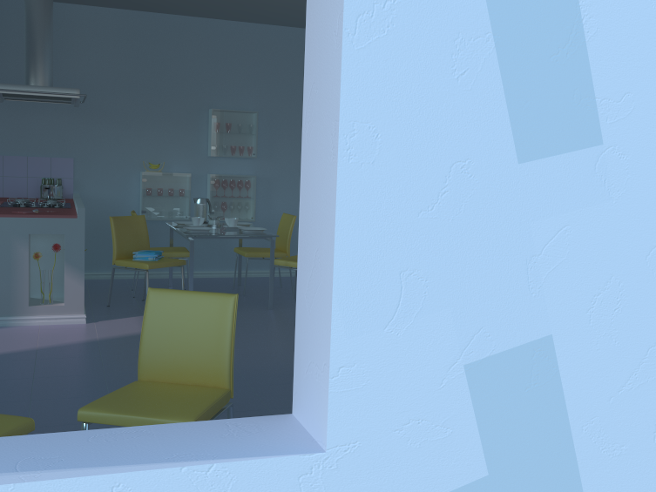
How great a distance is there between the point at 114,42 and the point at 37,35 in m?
1.28

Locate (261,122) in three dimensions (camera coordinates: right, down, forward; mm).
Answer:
(-654, -1226, 7664)

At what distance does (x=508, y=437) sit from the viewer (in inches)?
54.5

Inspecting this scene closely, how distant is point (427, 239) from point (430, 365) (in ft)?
0.71

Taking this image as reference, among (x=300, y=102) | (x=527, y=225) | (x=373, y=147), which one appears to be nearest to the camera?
(x=373, y=147)

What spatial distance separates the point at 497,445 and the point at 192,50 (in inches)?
259

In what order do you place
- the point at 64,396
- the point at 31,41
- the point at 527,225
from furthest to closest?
the point at 31,41 → the point at 64,396 → the point at 527,225

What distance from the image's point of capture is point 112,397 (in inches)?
102

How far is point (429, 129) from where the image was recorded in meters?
1.26

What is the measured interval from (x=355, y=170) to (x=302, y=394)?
0.43 metres

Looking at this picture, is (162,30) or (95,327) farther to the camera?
(162,30)

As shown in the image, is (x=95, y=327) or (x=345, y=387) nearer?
(x=345, y=387)

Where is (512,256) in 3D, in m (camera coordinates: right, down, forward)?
(0.32, 0.02, 1.34)

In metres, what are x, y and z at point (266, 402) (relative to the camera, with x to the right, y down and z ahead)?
(-0.30, 0.77, 3.81)

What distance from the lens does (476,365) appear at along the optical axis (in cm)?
135

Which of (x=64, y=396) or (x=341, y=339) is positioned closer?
(x=341, y=339)

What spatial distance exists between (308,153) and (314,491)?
0.57 m

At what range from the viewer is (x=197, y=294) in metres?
2.83

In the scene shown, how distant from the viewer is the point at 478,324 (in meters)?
1.34

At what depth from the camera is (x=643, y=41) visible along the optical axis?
138cm

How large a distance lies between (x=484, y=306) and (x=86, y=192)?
253 inches

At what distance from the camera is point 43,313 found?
17.5ft

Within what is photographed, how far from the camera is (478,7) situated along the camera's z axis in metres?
1.27
